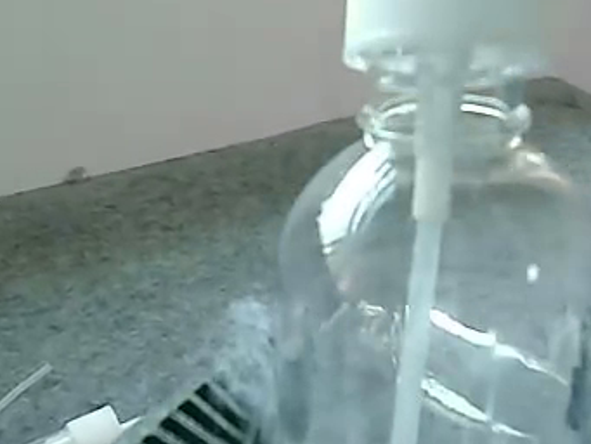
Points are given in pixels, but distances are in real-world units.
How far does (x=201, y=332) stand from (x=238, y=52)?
0.784 ft

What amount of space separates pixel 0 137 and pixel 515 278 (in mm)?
434

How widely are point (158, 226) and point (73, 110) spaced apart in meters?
0.094

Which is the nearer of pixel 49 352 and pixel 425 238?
pixel 425 238

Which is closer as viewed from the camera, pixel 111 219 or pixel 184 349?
pixel 184 349

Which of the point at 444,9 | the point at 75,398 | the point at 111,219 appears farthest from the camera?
the point at 111,219

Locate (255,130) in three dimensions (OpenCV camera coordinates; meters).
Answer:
(-0.029, -0.067, 0.581)

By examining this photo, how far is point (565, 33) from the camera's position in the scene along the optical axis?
71.7 centimetres

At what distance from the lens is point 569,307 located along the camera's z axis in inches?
3.97

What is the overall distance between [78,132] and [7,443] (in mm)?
241

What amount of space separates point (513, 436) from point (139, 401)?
255 mm

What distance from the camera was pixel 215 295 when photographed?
40.8 cm

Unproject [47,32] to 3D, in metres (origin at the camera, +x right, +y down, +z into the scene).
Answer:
(-0.145, -0.111, 0.470)

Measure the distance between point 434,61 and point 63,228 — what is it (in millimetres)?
407

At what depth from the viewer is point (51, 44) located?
0.474 m

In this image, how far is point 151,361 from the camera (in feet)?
1.174

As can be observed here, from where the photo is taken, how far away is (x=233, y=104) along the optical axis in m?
0.561

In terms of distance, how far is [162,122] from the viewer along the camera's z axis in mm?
534

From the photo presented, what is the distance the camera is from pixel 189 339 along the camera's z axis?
1.228ft

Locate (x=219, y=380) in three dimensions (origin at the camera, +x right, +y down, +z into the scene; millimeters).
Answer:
(-11, 23, 117)

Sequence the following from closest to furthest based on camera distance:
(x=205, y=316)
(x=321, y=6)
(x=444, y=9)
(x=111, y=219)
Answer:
(x=444, y=9) → (x=205, y=316) → (x=111, y=219) → (x=321, y=6)

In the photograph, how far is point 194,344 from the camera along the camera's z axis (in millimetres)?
370
